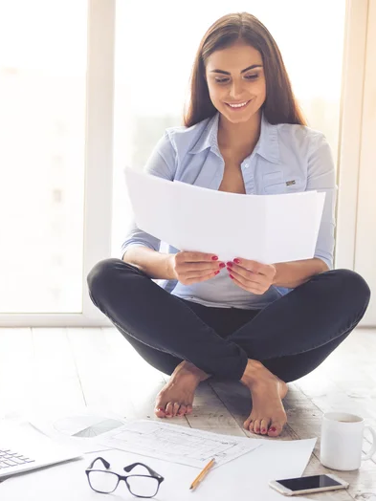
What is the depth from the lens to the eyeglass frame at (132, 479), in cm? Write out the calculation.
Opposite edges: (85, 471), (162, 482)
True size across the line of sight ≈ 14.2 cm
Apparent size = √((162 - 85)² + (482 - 471)²) = 78 px
Focal length ≈ 850 px
Distance from the camera = focal length × true size / apparent size = 850 × 14.2 / 78 = 154.7 cm
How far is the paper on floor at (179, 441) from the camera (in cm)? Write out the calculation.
Opposite edges: (98, 437), (259, 445)
True size across the line of sight ≈ 34.0 cm
Apparent size = √((259 - 98)² + (445 - 437)²) = 161 px
Distance from the camera = focal length × true size / apparent size = 850 × 34.0 / 161 = 179.5 cm
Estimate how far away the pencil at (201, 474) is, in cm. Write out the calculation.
Opposite edges: (214, 458), (190, 490)
True size across the line of sight ≈ 7.5 cm
Apparent size = √((214 - 190)² + (490 - 458)²) = 40 px
Distance from the camera = focal length × true size / apparent size = 850 × 7.5 / 40 = 159.4 cm
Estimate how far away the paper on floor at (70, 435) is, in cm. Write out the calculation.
Opposite edges: (30, 425), (108, 447)
True size across the line of sight ≈ 18.3 cm
Apparent size = √((108 - 30)² + (447 - 425)²) = 81 px
Distance from the camera = focal length × true size / apparent size = 850 × 18.3 / 81 = 192.0 cm
